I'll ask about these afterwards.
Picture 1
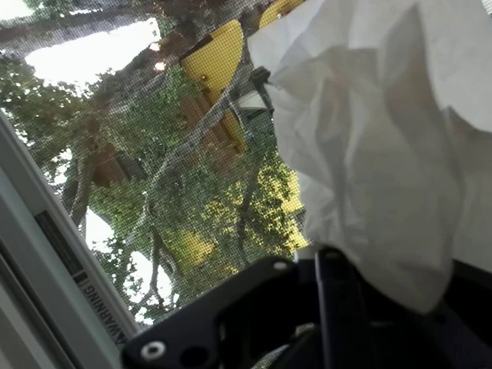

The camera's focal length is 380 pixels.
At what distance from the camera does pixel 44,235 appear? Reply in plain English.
Around 9.2 inches.

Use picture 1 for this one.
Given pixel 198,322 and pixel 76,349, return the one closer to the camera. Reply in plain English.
Should be pixel 198,322.

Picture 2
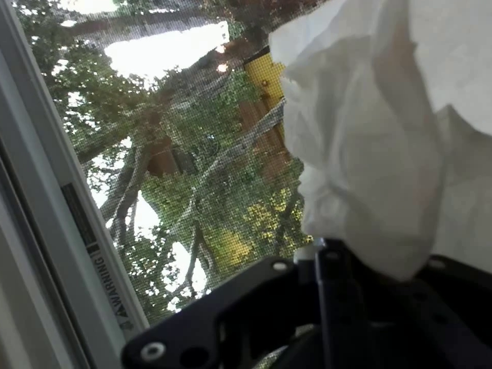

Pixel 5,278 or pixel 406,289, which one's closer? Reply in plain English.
Pixel 406,289, it seems.

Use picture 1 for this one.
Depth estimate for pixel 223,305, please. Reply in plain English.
The depth is 3.8 inches.

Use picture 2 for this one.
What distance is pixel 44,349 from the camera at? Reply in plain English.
About 8.1 inches.

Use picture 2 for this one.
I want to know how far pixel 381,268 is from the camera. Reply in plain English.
Estimated at 4.5 inches.

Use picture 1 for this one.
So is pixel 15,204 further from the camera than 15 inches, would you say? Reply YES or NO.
NO

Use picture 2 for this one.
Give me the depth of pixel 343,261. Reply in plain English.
Somewhere near 4.5 inches.

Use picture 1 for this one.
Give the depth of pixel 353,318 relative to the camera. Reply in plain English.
It's 3.4 inches away.

